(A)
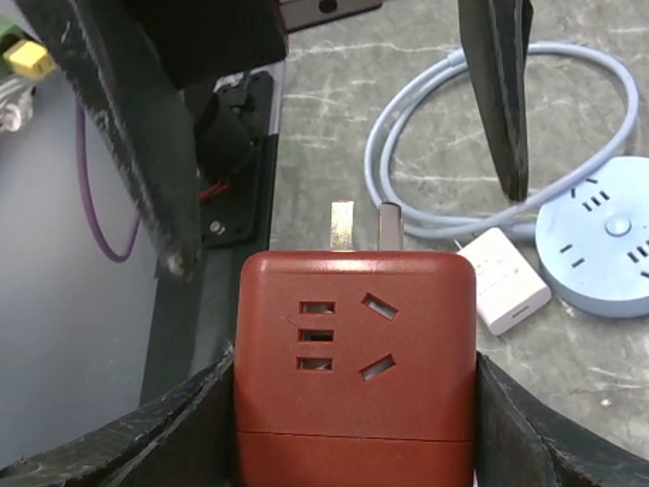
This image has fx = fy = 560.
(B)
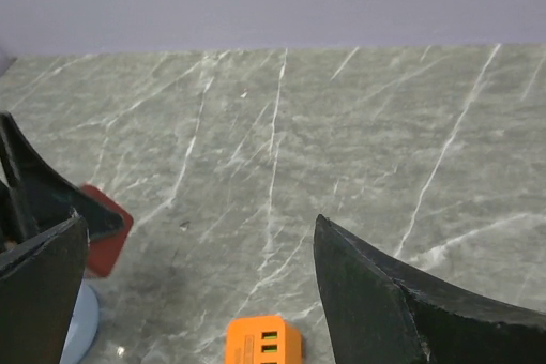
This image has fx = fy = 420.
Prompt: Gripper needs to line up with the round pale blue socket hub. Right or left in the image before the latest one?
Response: Right

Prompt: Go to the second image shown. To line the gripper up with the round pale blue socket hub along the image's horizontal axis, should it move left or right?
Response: Left

